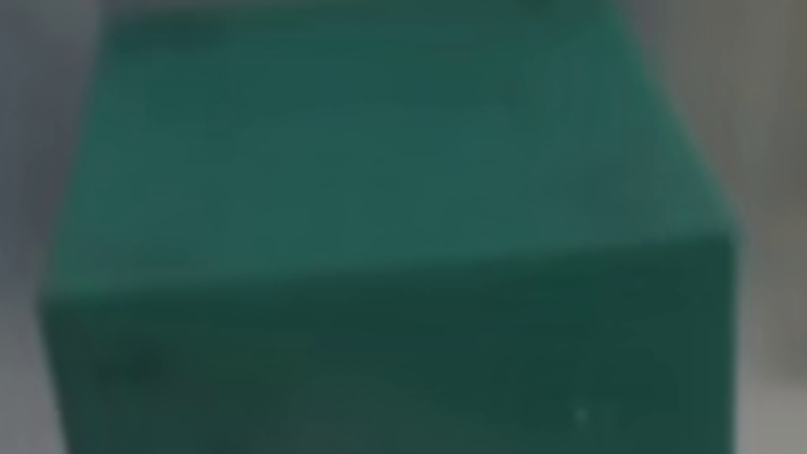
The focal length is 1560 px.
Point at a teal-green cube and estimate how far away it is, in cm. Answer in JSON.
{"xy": [390, 295], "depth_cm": 9.3}
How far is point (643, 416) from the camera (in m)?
0.096
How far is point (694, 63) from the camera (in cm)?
13.0
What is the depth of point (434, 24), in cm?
12.3
